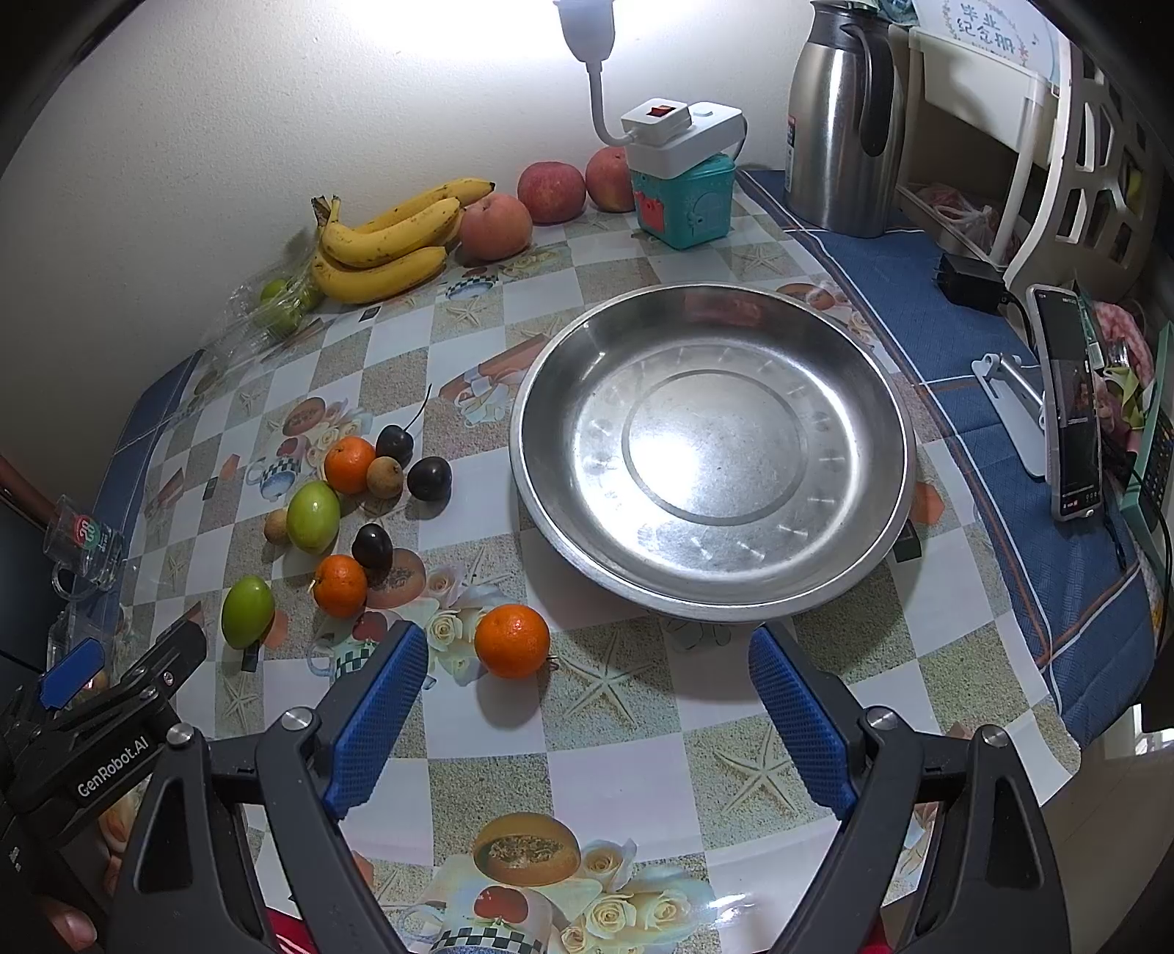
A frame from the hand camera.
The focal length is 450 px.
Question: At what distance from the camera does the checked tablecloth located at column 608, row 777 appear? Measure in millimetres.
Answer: It's roughly 188 mm from the lens.

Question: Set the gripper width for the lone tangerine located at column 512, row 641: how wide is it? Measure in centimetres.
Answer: I'd say 3.7 cm.

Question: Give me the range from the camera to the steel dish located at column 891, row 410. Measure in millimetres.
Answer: Close to 219 mm.

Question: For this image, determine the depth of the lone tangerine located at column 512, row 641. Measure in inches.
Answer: Maybe 7.8 in.

